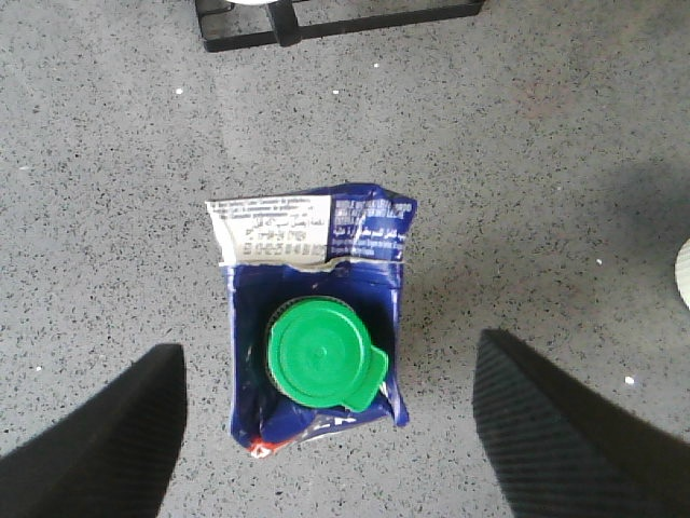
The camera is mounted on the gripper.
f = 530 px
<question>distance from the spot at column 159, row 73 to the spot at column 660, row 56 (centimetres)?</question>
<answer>41.3</answer>
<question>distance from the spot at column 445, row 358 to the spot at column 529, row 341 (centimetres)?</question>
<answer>6.1</answer>
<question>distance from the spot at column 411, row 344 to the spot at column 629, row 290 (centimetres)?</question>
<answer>16.5</answer>
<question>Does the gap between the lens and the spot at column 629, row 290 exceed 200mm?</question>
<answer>yes</answer>
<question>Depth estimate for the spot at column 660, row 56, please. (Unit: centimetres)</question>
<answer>45.2</answer>
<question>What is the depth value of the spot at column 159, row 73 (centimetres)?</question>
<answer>40.4</answer>
